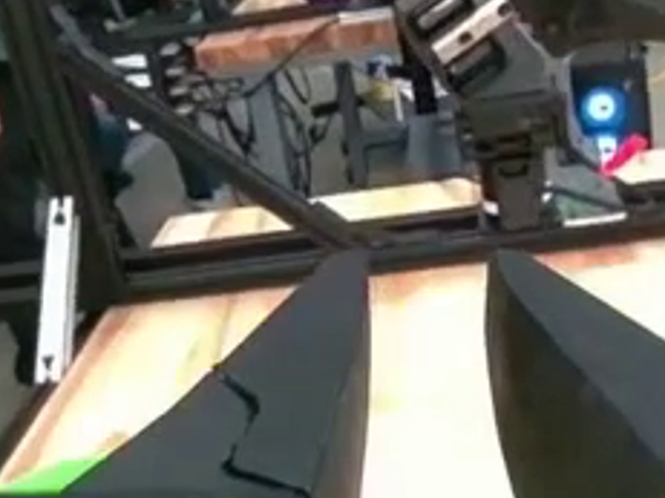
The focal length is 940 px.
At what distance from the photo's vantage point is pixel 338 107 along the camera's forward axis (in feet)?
9.386

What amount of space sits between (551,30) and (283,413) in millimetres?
343

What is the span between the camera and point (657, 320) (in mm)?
643

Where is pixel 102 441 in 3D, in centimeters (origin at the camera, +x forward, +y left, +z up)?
(64.3, 15.2, -12.6)

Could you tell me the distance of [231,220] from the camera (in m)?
0.940

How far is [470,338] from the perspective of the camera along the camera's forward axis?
26.45 inches

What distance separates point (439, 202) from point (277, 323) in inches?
31.11

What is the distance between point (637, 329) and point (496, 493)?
18.18 inches

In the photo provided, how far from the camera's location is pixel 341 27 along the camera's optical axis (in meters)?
1.677

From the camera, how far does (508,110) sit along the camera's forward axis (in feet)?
2.277

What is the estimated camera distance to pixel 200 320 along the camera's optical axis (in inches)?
30.49

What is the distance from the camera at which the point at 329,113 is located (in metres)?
2.920

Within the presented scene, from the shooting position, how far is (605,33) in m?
0.362

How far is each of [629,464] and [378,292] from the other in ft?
2.248

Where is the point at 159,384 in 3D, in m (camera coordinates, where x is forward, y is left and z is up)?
(0.698, 0.124, -0.096)

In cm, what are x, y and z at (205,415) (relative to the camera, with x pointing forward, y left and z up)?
(6.9, 0.9, -1.2)
